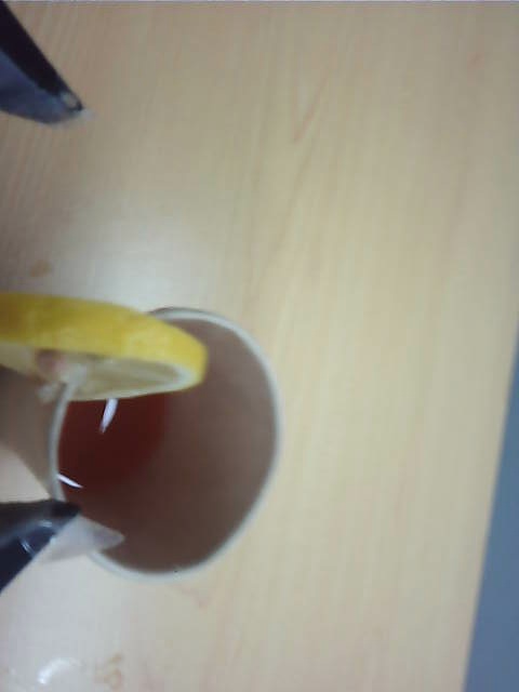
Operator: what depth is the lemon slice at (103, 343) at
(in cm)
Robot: 9.1 centimeters.
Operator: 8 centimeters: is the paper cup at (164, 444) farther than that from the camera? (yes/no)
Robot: Yes.
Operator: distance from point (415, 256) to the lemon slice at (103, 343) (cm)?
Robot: 34.0 centimeters.
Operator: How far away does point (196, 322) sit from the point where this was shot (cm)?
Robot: 13.7 centimeters.
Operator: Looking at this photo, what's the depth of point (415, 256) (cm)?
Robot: 38.6 centimeters.
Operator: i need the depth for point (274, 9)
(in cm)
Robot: 26.9 centimeters.
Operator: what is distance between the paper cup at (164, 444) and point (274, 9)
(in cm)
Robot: 24.2 centimeters.
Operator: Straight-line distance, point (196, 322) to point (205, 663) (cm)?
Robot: 21.6 centimeters.
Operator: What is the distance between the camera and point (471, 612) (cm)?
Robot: 50.1 centimeters.
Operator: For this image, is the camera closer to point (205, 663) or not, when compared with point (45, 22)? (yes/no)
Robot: No.
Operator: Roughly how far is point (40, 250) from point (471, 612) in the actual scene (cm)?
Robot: 52.7 centimeters.
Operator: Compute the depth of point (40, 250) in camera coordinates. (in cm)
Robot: 19.3 centimeters.
